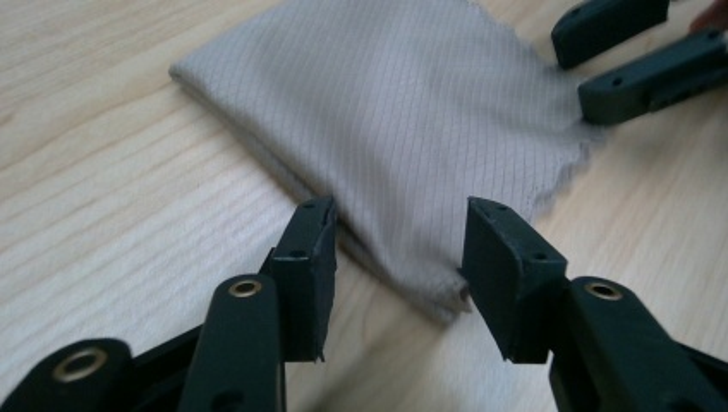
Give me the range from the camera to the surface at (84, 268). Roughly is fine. about 10 centimeters
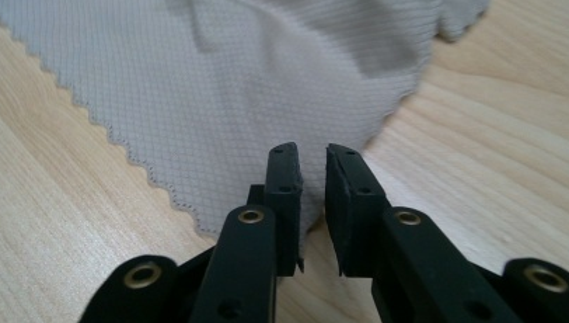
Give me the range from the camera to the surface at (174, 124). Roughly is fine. about 13 centimeters
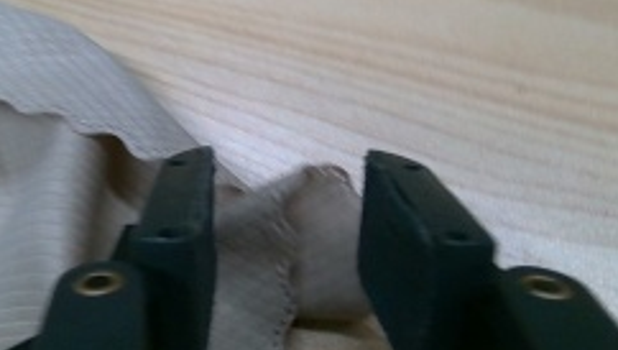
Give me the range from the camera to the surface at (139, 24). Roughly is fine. about 16 centimeters
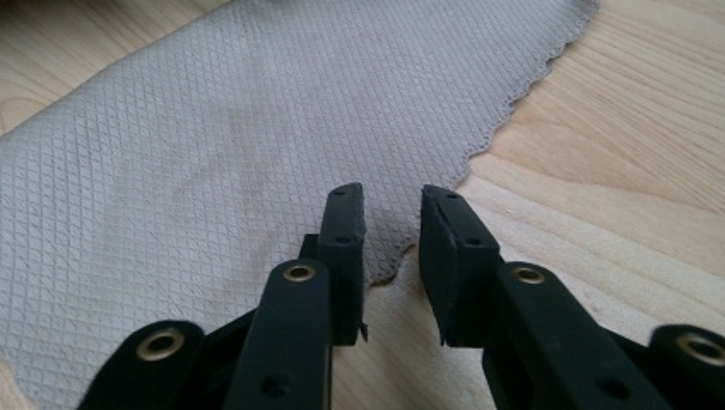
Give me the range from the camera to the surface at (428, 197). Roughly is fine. about 9 centimeters
